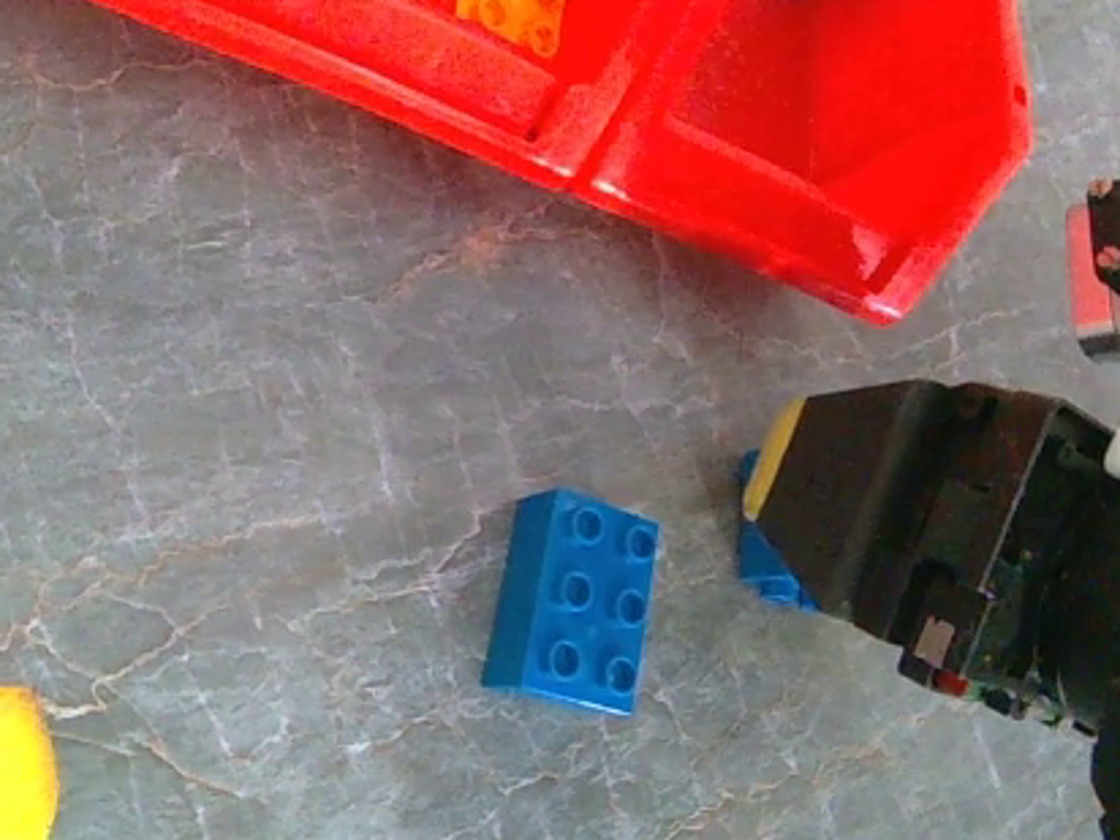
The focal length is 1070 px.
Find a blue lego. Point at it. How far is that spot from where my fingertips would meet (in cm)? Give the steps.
Where the fingertips would meet: at (565, 738), depth ≈ 9.4 cm
Blue lego: at (580, 564), depth ≈ 25.8 cm
Ahead = object depth - fingertip depth = 25.8 - 9.4 = 16.4 cm
Right of the fingertips ≈ 0.6 cm
Down from the fingertips ≈ 1.9 cm
Straight-line distance = √(ahead² + right² + down²) = √(16.4² + 0.6² + 1.9²) = 16.5 cm
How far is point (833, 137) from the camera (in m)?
0.365
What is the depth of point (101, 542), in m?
0.219
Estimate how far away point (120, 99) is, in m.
0.246
